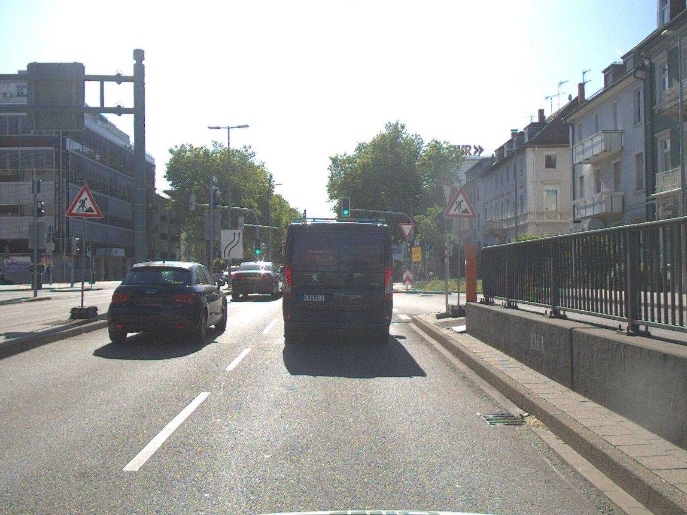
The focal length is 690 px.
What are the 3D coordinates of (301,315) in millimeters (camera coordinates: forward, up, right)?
(12240, -976, -739)

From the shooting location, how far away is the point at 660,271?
20.4ft

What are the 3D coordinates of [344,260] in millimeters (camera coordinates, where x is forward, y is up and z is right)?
(12261, -54, 19)

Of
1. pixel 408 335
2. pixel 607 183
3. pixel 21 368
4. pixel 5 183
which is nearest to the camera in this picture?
pixel 21 368

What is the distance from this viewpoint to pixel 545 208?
201 feet

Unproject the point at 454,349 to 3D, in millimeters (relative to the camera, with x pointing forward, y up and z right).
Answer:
(11820, -1504, 1902)

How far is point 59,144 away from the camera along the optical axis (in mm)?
69106

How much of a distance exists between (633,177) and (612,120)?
15.6 ft

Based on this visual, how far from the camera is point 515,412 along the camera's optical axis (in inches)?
277

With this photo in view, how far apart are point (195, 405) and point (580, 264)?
15.4 ft

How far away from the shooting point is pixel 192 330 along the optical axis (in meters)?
11.7

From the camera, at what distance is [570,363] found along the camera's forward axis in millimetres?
7626

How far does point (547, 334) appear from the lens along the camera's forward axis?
27.6ft

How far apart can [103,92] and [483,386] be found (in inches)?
647

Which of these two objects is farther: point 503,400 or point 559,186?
point 559,186

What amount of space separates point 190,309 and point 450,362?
14.5ft

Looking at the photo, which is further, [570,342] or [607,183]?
[607,183]

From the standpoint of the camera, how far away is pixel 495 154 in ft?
257

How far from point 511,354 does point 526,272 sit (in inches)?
49.6

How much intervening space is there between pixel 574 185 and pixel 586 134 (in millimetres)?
3901

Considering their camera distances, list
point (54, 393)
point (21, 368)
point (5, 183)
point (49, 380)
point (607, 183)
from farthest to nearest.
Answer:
point (5, 183)
point (607, 183)
point (21, 368)
point (49, 380)
point (54, 393)

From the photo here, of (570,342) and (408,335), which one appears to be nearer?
(570,342)

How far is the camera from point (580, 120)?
47.8m
